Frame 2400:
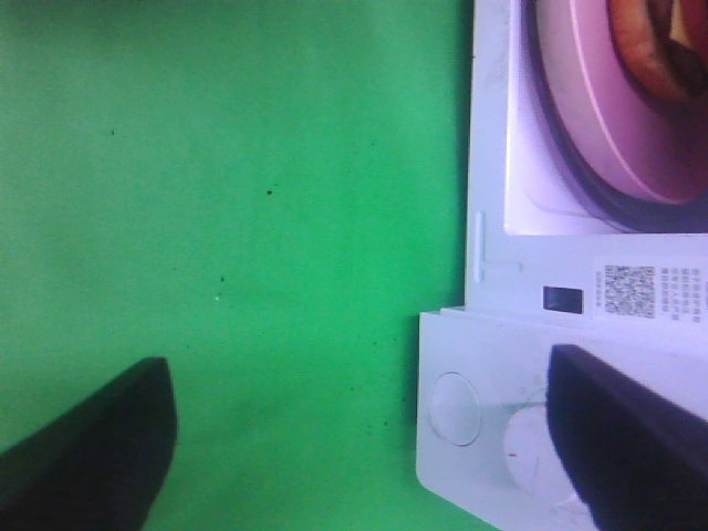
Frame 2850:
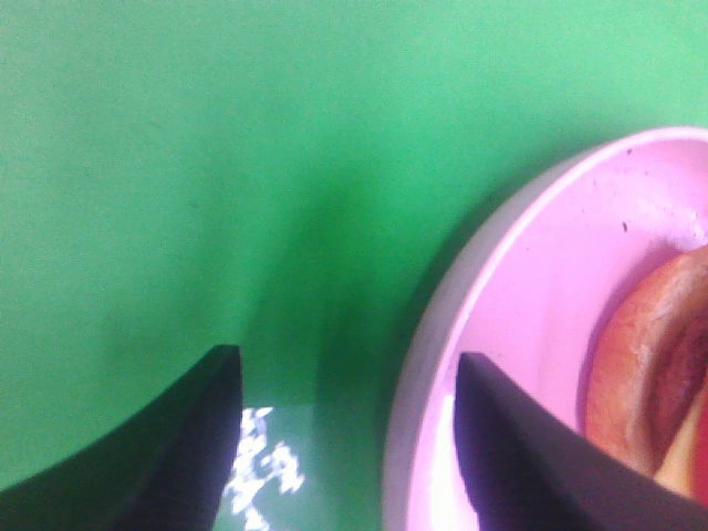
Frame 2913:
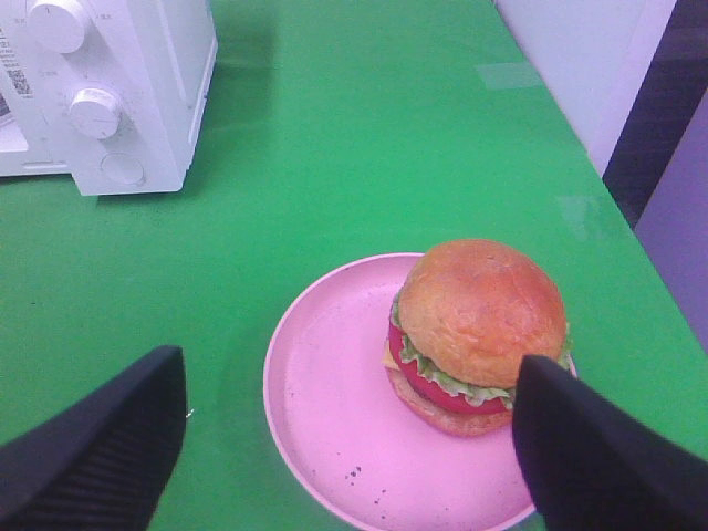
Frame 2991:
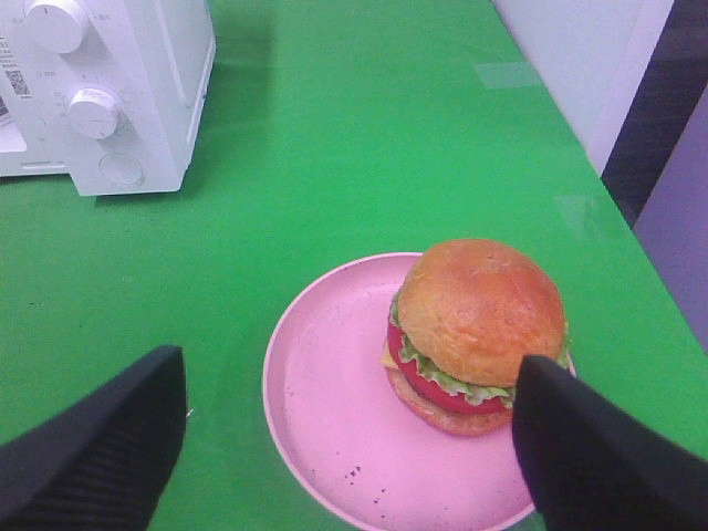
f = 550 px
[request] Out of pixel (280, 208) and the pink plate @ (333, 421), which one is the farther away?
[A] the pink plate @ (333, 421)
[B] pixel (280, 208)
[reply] B
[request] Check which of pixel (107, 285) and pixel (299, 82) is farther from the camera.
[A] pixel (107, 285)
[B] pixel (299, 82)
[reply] B
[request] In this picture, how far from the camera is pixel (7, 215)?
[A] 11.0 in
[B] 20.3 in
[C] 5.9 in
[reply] B
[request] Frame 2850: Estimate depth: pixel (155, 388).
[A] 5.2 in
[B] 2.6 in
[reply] A
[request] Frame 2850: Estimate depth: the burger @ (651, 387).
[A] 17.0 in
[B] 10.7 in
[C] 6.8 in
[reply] C
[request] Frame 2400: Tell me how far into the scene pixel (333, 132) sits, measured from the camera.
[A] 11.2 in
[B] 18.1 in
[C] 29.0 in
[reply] A
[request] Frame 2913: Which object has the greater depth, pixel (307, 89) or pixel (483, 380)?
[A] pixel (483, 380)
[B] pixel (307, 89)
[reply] B
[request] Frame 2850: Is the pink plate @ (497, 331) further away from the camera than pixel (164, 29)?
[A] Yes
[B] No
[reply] A
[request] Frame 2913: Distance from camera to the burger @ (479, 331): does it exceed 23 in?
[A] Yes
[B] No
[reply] B
